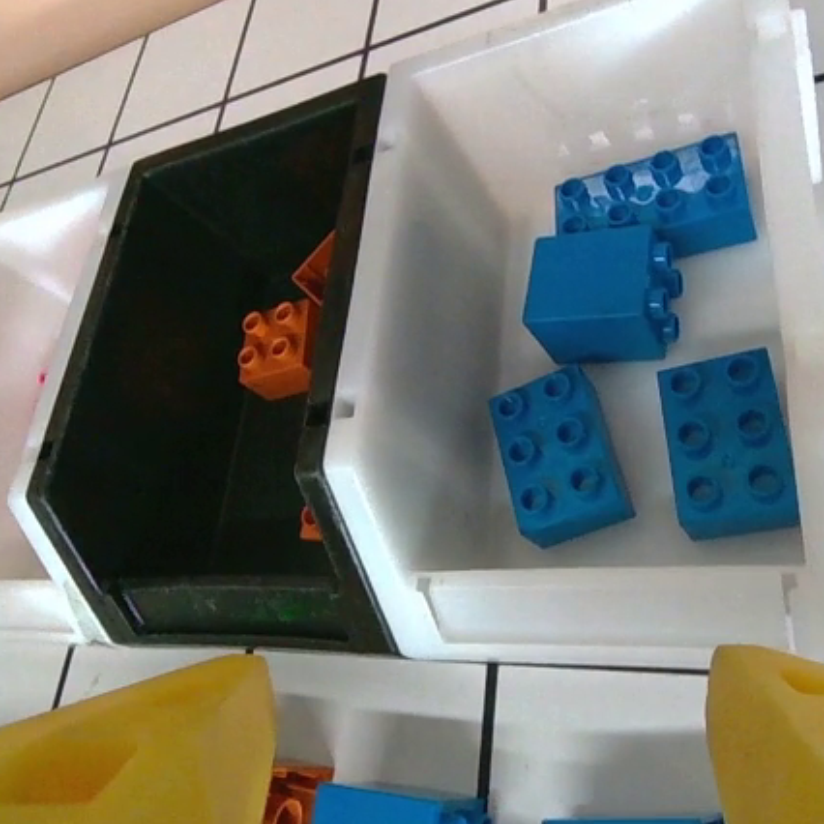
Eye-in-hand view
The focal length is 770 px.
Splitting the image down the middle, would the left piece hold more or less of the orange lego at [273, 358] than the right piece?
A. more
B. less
A
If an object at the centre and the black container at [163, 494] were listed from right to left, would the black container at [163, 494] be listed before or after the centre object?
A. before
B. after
B
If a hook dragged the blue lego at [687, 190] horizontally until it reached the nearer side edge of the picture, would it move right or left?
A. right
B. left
A
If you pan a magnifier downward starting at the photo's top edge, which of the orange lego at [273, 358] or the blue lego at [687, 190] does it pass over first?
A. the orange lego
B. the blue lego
B
